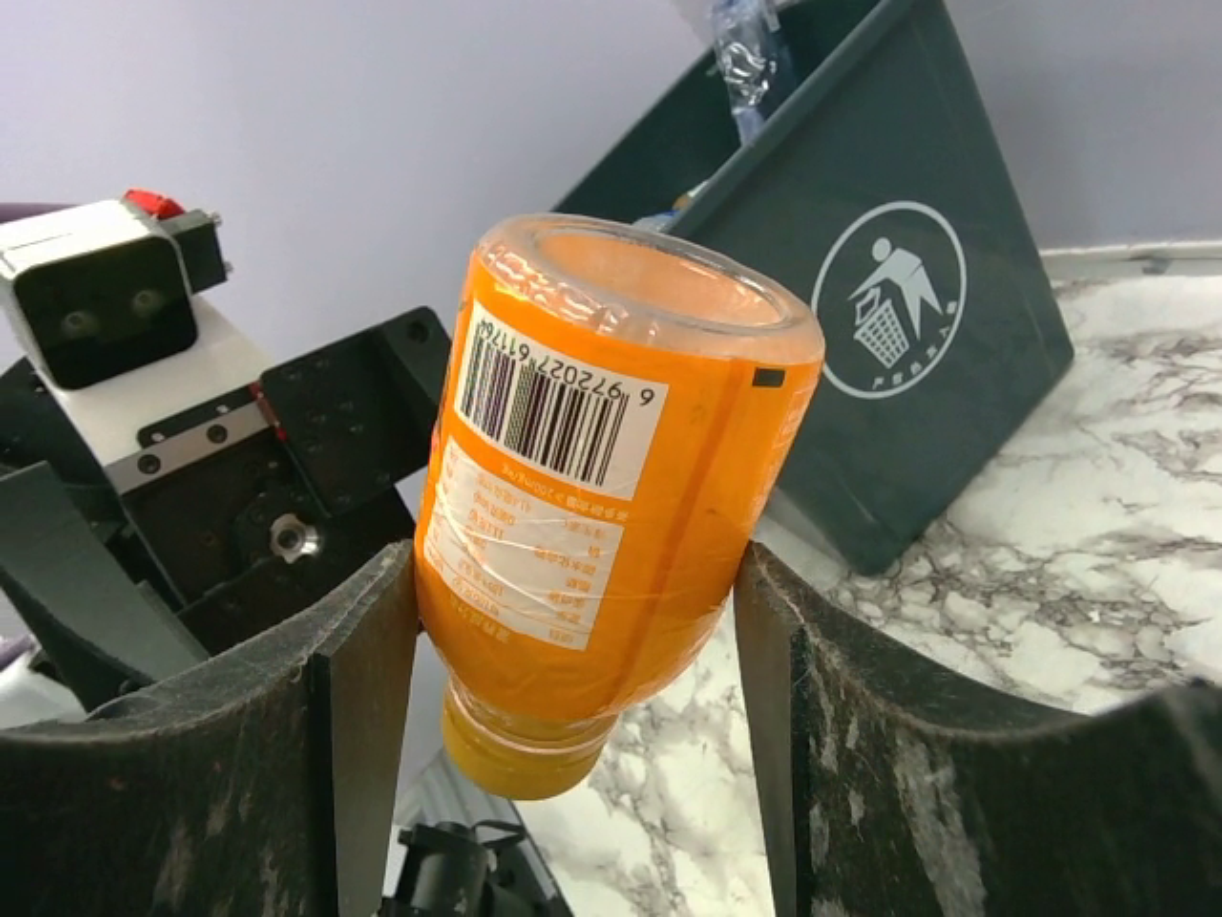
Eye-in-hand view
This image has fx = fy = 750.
<question>To bring the bin near 871,199 to the orange-labelled plastic bottle, should the robot move it toward the left or the right side of the image?</question>
<answer>Left</answer>
<question>Using the bin near 871,199 as the baseline, is the orange-labelled plastic bottle closer to the camera or farther from it?</question>
<answer>Closer</answer>
<question>Compared with 8 centimeters, is the orange-labelled plastic bottle wider? True or false?</question>
<answer>False</answer>
<question>Within the camera frame, is the orange-labelled plastic bottle situated up or down from the bin near 871,199?</question>
<answer>Down</answer>
